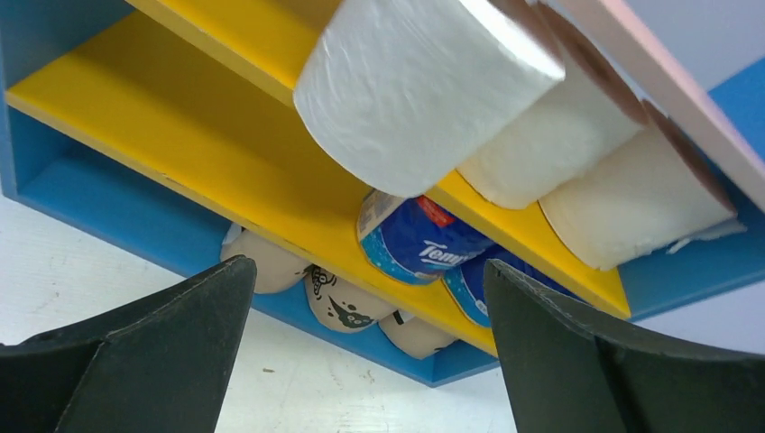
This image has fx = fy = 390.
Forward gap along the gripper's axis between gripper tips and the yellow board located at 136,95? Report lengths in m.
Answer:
0.197 metres
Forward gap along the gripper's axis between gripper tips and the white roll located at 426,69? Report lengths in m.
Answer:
0.075 metres
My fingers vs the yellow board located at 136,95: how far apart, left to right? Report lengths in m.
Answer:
0.197 metres to the left
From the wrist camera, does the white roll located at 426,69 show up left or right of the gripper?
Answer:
Right
